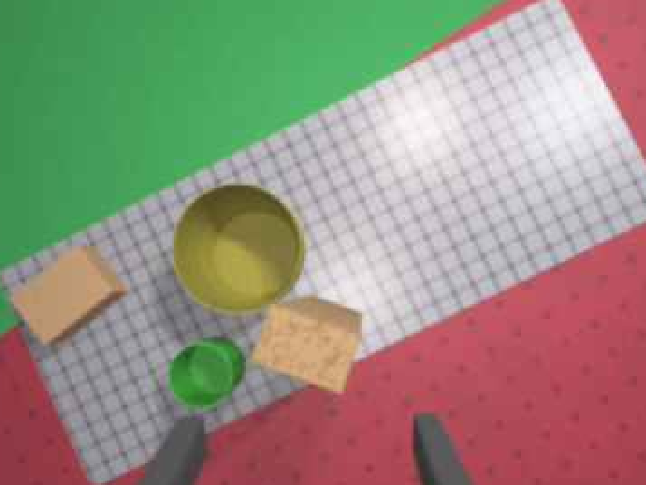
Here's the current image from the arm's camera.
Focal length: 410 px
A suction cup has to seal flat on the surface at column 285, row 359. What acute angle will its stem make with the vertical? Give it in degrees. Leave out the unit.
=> 0
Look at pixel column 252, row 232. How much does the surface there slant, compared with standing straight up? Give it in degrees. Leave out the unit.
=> 90
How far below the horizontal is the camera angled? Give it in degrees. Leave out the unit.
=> 82
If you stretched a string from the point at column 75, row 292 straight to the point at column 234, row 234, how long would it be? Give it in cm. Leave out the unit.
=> 15.5
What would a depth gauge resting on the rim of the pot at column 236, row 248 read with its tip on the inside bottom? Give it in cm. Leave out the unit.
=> 6.5
